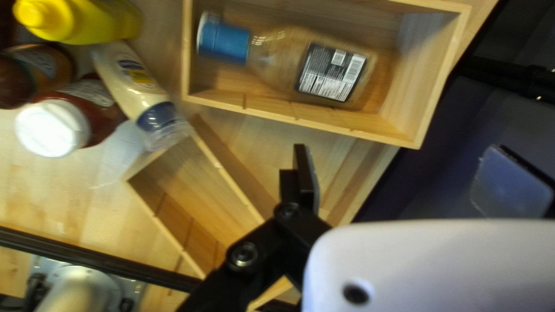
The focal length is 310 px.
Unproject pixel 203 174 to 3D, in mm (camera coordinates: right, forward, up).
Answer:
(-106, 461, -35)

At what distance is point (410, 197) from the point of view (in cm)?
64.4

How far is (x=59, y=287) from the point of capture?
0.48m

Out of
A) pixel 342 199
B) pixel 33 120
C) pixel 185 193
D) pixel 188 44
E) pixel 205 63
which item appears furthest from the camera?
pixel 342 199

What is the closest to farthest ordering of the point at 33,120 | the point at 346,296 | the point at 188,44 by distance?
1. the point at 346,296
2. the point at 33,120
3. the point at 188,44

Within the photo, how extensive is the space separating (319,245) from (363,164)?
0.43 metres

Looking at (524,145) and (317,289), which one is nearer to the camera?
(317,289)

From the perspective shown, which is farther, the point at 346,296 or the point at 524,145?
the point at 524,145

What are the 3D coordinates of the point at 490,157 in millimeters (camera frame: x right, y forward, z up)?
(100, 140, -3)

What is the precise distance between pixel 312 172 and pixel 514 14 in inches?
25.67

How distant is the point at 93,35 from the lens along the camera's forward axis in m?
0.28

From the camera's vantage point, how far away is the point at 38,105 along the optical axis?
272 mm

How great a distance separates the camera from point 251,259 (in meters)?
0.09

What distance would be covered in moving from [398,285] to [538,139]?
0.55m

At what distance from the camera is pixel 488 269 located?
6.7cm

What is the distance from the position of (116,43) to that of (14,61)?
101mm

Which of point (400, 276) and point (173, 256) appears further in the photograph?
point (173, 256)

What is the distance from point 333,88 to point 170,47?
0.22 metres

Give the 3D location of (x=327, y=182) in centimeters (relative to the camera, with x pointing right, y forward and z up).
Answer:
(8.9, 49.3, -5.0)

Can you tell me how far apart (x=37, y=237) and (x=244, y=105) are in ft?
1.38

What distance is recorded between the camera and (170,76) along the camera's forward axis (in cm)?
40.7

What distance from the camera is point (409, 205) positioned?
638 millimetres

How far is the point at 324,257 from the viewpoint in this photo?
0.07m
